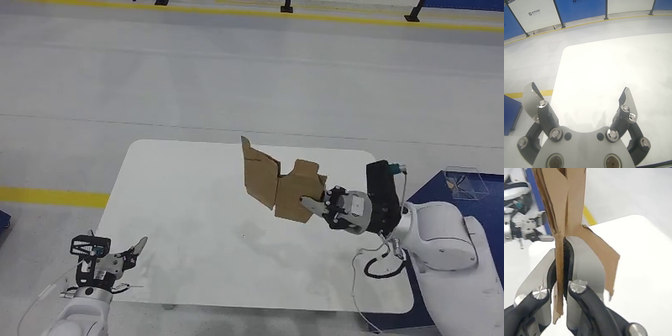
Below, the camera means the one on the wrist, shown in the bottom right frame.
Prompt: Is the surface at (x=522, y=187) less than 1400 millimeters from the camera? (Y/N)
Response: N

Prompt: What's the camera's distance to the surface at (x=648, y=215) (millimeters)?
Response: Roughly 2211 millimeters.

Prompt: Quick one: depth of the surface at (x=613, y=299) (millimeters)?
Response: I'd say 549 millimeters.

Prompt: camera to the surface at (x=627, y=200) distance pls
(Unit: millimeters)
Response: Looks like 2544 millimeters.

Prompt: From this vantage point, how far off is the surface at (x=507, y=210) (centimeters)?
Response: Close to 253.7 centimeters.

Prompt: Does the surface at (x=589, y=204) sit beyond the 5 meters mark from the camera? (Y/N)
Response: N

